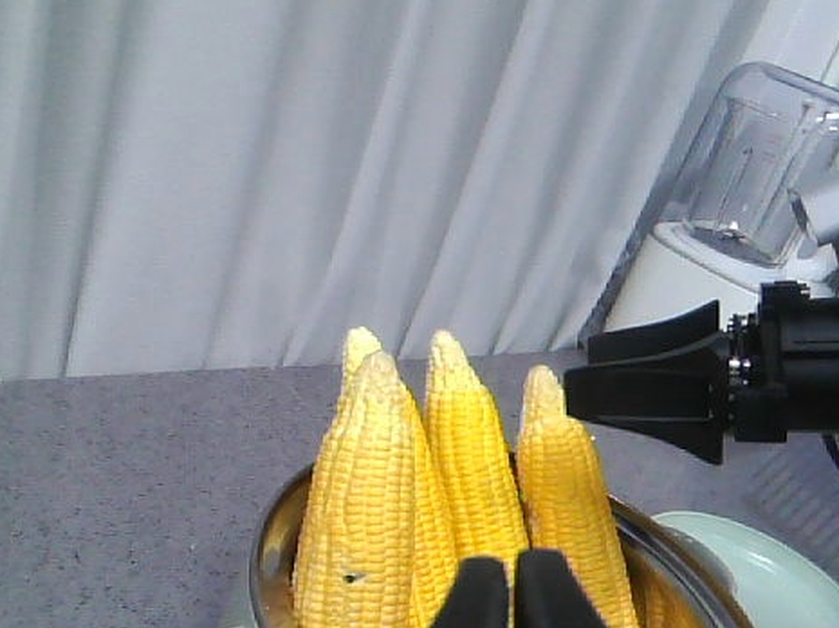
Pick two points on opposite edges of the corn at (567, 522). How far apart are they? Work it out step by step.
Real size ~ 4.0 cm
Opposite edges: (531, 531), (610, 512)
Size in pixels = sqrt((610 - 531)**2 + (531 - 512)**2) = 81 px
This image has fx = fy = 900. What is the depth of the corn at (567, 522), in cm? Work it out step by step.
Distance = focal length * real size / size in pixels = 900 * 4.0 / 81 = 44.4 cm
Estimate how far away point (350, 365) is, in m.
0.42
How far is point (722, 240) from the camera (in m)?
0.99
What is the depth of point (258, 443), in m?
0.68
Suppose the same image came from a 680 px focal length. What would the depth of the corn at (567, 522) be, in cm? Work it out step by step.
Distance = focal length * real size / size in pixels = 680 * 4.0 / 81 = 33.6 cm
